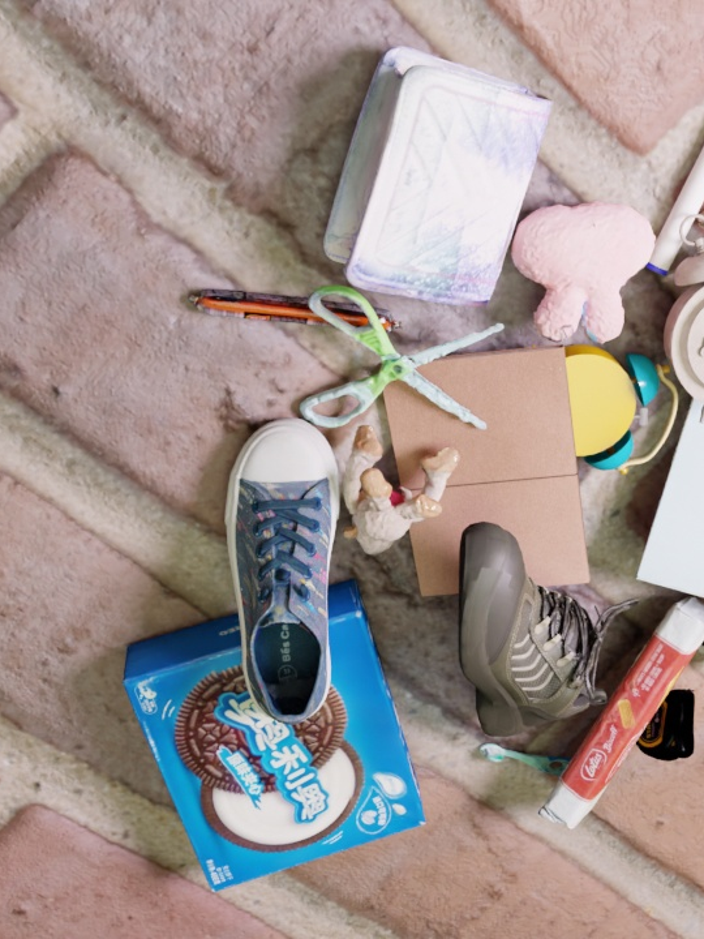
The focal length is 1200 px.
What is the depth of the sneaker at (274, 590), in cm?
89.4
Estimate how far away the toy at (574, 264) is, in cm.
88.4
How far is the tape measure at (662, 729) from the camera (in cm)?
109.1
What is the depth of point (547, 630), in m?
0.908
